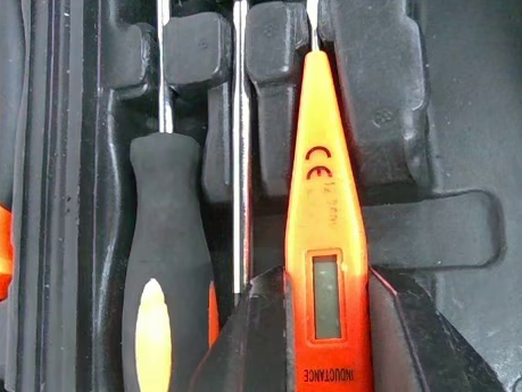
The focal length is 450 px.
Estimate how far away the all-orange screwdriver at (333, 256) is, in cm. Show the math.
Real size ≈ 1.7 cm
Edges: (286, 258), (367, 256)
Size in the image = √((367 - 286)² + (258 - 256)²) = 81 px
Distance from the camera = focal length × real size / size in the image = 450 × 1.7 / 81 = 9.4 cm
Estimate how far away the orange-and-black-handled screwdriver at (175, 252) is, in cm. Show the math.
Real size ≈ 2.0 cm
Edges: (129, 250), (210, 254)
Size in the image = √((210 - 129)² + (254 - 250)²) = 81 px
Distance from the camera = focal length × real size / size in the image = 450 × 2.0 / 81 = 11.1 cm
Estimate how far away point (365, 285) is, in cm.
9.1
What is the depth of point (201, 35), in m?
0.113
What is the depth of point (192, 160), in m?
0.113
